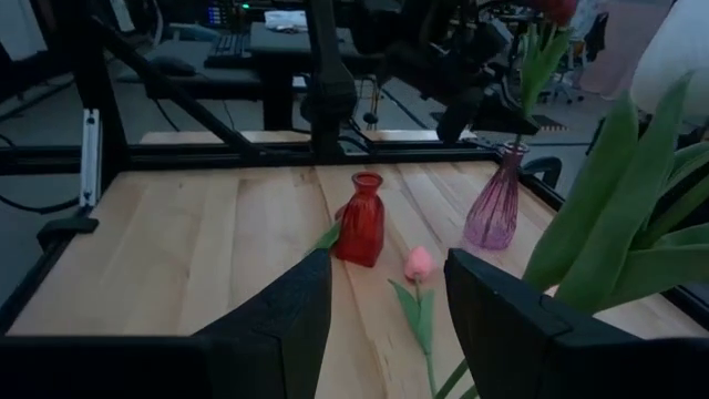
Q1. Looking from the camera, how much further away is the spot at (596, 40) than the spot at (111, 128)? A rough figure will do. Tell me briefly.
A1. 371 cm, approximately.

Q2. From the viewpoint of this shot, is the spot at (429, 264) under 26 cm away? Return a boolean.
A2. false

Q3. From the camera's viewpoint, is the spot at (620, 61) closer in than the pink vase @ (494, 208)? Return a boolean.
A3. false

